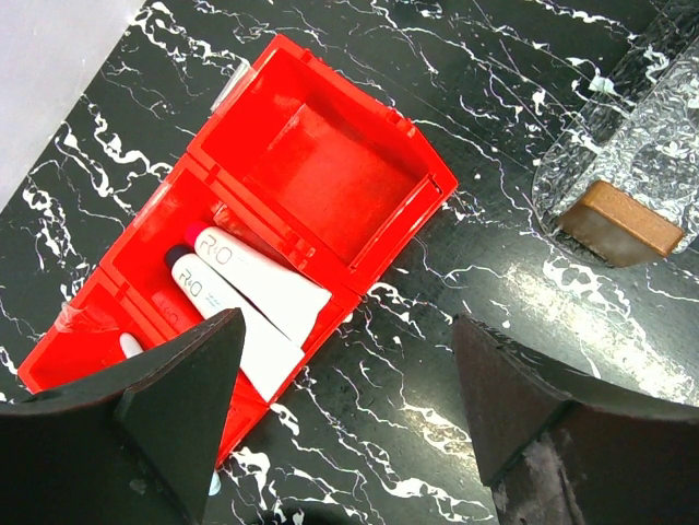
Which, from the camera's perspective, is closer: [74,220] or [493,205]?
[493,205]

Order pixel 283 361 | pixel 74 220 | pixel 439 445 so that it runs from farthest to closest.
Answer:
pixel 74 220 > pixel 439 445 > pixel 283 361

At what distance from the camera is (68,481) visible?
62 mm

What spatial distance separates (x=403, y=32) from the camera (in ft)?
1.29

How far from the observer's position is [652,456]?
0.164 ft

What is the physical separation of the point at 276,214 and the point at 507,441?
0.25 metres

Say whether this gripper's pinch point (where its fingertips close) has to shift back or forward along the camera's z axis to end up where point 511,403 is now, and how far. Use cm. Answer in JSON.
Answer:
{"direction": "back", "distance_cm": 5.7}

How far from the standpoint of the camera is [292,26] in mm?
421

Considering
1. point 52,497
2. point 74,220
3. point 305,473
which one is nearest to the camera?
point 52,497

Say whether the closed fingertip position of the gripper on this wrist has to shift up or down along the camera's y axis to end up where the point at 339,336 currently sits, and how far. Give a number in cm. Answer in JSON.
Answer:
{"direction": "down", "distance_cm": 4.2}

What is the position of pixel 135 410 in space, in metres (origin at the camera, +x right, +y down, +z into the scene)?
(-0.040, 0.027, 0.078)

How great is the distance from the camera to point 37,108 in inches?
17.82

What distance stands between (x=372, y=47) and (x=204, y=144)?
184 millimetres

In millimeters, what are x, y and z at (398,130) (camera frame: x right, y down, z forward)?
(34, -97, 305)

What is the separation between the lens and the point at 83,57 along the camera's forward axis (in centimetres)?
45.6

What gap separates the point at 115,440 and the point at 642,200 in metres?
0.31

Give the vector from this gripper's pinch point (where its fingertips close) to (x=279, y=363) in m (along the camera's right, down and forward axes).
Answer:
(-0.054, 0.056, 0.179)

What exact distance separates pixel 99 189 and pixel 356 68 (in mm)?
302

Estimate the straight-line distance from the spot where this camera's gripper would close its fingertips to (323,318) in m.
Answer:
0.19

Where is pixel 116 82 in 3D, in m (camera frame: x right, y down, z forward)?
(-0.260, -0.204, 0.467)

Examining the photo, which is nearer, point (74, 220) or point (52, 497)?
point (52, 497)

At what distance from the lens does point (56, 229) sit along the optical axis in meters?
0.47

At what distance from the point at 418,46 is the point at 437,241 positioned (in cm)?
18.1

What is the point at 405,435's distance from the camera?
1.168 feet

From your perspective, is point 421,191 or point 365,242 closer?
point 421,191

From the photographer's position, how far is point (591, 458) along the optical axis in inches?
2.43

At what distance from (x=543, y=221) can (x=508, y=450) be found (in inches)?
11.42
